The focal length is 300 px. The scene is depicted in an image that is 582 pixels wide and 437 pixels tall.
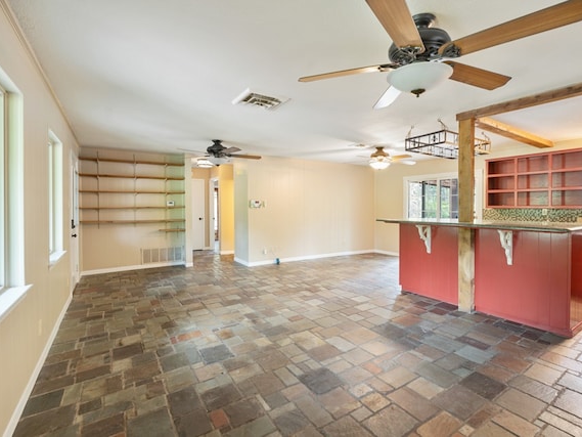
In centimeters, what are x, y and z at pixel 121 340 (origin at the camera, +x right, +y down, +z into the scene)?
(-168, 121, 309)

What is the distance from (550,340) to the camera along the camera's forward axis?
287 centimetres

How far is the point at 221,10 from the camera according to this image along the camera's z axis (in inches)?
71.2

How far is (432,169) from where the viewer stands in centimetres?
727

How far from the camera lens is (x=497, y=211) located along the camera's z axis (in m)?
5.87

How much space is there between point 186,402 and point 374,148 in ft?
17.1

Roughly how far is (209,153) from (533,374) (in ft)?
16.8

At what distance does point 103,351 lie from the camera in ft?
9.42

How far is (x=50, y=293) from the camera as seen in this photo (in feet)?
10.2

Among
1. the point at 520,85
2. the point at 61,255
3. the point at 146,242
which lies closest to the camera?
the point at 520,85

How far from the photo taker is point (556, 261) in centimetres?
299

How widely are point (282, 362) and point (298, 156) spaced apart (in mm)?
5196

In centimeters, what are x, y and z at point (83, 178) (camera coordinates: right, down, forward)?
(-399, -77, 605)

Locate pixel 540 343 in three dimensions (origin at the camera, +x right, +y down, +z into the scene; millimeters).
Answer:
(2402, 1200, 2812)

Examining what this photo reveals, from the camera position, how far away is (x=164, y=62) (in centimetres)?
248

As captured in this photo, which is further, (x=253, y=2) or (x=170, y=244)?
(x=170, y=244)

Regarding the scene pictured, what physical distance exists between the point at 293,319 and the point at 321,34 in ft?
9.34

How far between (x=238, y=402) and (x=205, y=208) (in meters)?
7.83

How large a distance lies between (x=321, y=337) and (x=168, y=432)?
1601mm

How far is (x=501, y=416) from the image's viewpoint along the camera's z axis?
1.85 metres

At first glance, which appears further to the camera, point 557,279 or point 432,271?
point 432,271

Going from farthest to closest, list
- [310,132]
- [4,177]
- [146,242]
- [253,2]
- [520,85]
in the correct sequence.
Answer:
1. [146,242]
2. [310,132]
3. [520,85]
4. [4,177]
5. [253,2]

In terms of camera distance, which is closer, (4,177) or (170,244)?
(4,177)
